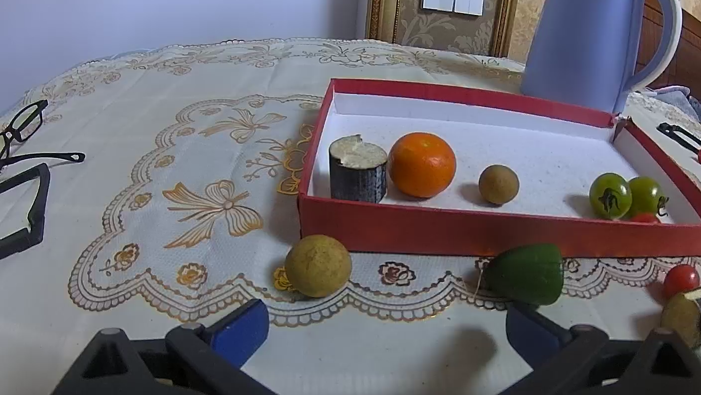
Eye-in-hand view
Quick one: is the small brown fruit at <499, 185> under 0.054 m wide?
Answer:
yes
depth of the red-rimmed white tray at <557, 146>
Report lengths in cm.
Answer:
Roughly 33 cm from the viewpoint.
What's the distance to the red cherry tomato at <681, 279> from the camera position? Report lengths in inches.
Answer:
Somewhere near 7 in.
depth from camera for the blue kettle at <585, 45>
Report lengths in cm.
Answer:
37 cm.
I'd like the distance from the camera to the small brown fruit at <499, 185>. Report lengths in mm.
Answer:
227 mm from the camera.
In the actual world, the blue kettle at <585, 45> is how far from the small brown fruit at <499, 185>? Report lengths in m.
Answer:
Around 0.29 m, point to point.
